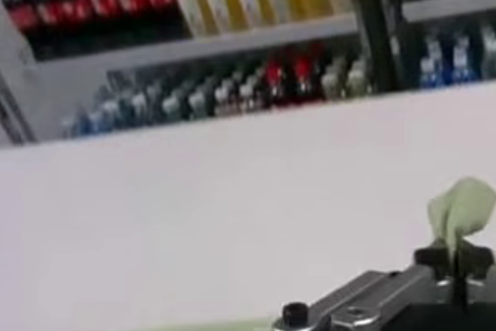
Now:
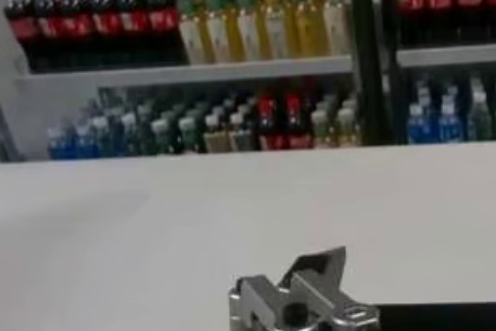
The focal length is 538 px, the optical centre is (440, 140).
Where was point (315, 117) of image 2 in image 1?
[326, 81]
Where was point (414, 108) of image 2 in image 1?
[425, 64]
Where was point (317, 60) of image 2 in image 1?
[321, 22]
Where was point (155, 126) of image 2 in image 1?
[166, 105]
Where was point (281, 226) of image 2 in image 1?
[289, 187]
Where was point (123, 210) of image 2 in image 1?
[127, 185]
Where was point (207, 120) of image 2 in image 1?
[217, 94]
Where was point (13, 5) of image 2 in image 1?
out of view
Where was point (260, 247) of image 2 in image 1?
[268, 210]
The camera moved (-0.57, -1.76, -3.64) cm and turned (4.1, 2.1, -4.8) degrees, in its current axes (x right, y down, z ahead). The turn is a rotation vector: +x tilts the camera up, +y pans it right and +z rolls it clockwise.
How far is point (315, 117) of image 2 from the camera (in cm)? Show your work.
Match in image 1: (326, 81)
Lens distortion: small
With the camera's turn undone = (326, 81) rotated by (-4.1, -2.1, 4.8) degrees = (310, 109)
Disparity in y = 109 - 117 = -8 px, too small to triangulate
Depth by eye ~ 137.1 cm
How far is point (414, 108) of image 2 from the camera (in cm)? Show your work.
Match in image 1: (425, 64)
Lens distortion: small
With the camera's turn undone = (425, 64) rotated by (-4.1, -2.1, 4.8) degrees = (410, 101)
Disparity in y = 101 - 108 = -7 px, too small to triangulate
Depth by eye ~ 136.6 cm
